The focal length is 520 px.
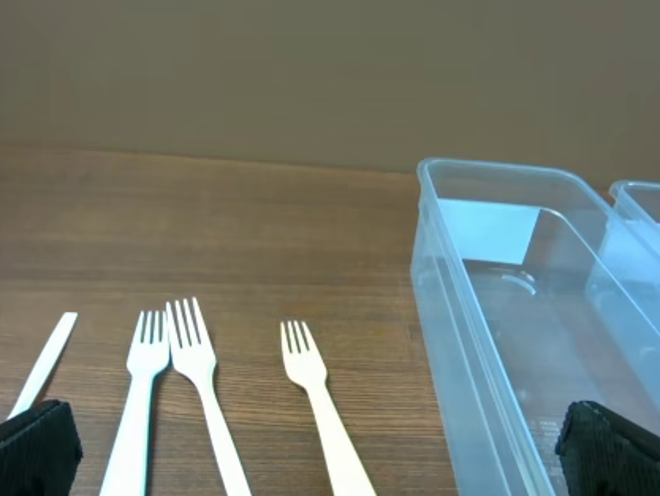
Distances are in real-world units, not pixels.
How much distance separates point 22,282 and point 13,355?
8.2 cm

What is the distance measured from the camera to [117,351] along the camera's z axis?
339 mm

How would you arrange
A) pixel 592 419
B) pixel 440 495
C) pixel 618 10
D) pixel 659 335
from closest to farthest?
pixel 592 419
pixel 440 495
pixel 659 335
pixel 618 10

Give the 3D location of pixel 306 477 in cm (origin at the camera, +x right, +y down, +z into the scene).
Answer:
(-1.3, 12.3, 27.6)

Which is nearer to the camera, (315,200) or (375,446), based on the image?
(375,446)

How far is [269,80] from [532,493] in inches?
19.62

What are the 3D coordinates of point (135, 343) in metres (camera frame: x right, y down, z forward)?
(-0.131, 0.064, 0.344)

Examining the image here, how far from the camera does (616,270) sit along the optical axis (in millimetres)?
369

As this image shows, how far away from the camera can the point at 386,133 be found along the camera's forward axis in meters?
0.605

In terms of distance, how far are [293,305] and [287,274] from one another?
0.134 feet

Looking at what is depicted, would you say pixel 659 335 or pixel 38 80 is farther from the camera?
pixel 38 80

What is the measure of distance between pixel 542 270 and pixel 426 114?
237mm

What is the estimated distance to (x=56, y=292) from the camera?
383 mm

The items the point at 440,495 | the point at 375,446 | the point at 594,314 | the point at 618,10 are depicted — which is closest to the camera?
the point at 440,495

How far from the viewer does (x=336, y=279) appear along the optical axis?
16.97 inches

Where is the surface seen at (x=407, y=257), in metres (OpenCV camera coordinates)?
(0.070, 0.009, 0.470)

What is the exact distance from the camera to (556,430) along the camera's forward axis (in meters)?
0.317

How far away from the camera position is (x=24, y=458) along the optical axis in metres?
0.079

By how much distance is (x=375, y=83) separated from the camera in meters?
0.572

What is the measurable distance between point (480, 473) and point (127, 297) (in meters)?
0.275

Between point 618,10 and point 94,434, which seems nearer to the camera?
point 94,434

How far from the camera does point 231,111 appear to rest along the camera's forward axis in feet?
1.927

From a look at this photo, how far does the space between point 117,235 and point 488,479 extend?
1.199ft
